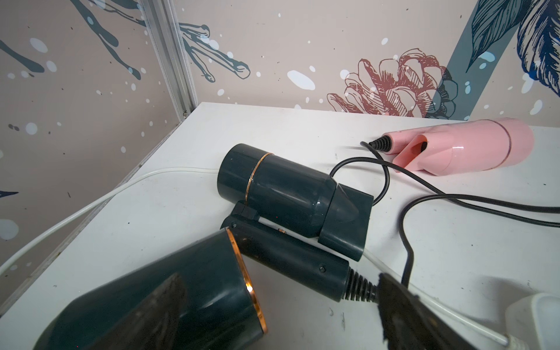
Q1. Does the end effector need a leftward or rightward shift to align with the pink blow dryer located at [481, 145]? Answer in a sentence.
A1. Aligning the TCP with the pink blow dryer located at [481, 145] requires a shift to the right.

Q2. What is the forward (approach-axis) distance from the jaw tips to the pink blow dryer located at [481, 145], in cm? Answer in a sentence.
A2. The approach depth from the fingertips to the pink blow dryer located at [481, 145] is about 17.0 centimeters.

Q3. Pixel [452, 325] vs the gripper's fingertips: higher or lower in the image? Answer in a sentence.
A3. Pixel [452, 325] is lower in the image.

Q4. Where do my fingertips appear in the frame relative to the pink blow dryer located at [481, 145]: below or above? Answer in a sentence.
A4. In the frame, the fingertips are below the pink blow dryer located at [481, 145].

